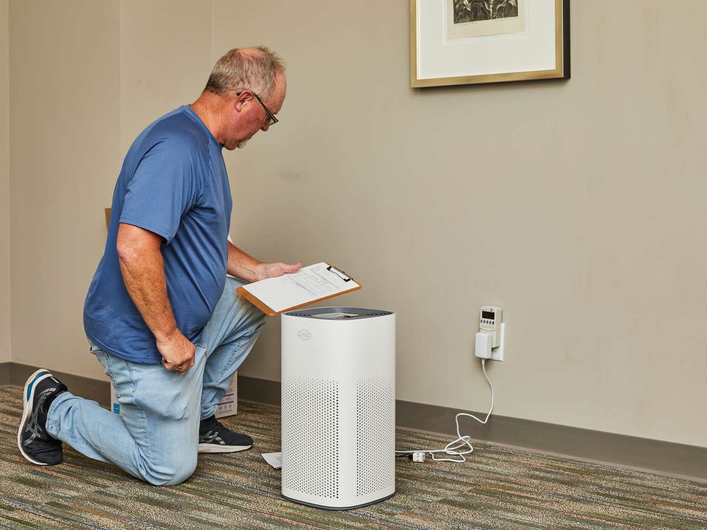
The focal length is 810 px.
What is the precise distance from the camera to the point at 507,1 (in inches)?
95.9

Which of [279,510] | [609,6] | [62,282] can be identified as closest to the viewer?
[279,510]

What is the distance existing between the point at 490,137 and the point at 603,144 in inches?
14.3

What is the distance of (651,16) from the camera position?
2.24 m

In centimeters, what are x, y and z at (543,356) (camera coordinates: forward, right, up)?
(247, 58, -28)

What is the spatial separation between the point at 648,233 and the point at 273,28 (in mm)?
1597

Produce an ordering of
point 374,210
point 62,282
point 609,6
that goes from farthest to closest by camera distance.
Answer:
point 62,282 > point 374,210 > point 609,6

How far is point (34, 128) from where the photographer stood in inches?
133

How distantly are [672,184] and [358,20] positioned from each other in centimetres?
123

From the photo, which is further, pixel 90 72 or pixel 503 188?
pixel 90 72

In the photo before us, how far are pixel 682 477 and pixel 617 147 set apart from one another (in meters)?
0.94

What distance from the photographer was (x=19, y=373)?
3479 mm

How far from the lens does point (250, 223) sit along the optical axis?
3.14 m

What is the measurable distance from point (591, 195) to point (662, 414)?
0.66 metres

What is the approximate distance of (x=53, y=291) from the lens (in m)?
3.35

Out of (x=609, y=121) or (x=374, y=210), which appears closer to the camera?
(x=609, y=121)

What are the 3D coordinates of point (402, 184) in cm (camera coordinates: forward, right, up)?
(273, 17, 27)

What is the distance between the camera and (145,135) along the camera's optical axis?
6.68 feet

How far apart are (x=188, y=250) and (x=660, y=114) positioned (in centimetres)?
135

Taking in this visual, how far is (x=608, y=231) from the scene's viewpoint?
7.67ft

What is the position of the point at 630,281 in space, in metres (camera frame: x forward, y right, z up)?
(2.31, 0.80, -0.05)

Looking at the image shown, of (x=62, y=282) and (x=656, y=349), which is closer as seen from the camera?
(x=656, y=349)

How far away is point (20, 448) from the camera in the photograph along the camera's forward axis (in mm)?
2294
